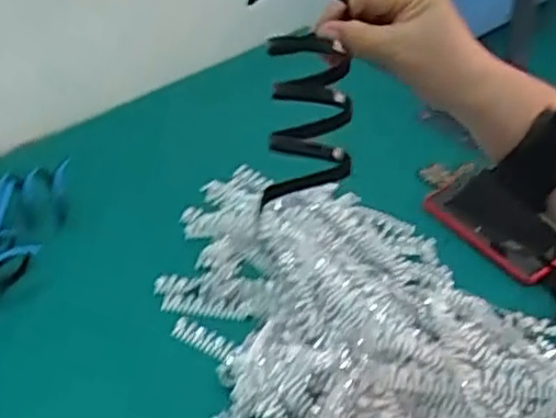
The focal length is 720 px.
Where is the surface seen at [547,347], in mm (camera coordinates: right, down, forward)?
(252, 129, 676)

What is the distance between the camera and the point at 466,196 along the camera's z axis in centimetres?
46.1

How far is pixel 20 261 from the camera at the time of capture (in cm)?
79.4

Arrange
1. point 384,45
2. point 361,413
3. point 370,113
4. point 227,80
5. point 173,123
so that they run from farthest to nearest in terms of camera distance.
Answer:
point 173,123 → point 227,80 → point 370,113 → point 361,413 → point 384,45

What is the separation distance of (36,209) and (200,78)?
244 millimetres

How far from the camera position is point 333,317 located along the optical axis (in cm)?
69.7

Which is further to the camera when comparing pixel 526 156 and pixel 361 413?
pixel 361 413

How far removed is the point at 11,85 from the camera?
41.93 inches

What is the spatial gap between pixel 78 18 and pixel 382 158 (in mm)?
388

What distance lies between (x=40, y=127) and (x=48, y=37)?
26.7 cm

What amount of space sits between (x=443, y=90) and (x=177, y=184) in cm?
55.1

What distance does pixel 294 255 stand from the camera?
29.77 inches

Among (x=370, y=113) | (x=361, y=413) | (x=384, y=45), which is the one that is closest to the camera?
(x=384, y=45)

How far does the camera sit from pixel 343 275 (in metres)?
0.72

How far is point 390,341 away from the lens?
2.202 ft

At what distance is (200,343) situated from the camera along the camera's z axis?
2.356 feet

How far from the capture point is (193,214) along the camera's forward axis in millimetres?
846

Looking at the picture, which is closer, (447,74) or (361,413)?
(447,74)

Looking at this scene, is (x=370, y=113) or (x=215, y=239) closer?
(x=370, y=113)

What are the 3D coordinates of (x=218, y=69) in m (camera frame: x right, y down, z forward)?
(-0.065, -0.153, 0.793)

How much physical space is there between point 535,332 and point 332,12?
1.317 feet

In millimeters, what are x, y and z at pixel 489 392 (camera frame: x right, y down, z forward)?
(183, 159, 629)

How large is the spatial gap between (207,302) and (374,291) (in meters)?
0.17
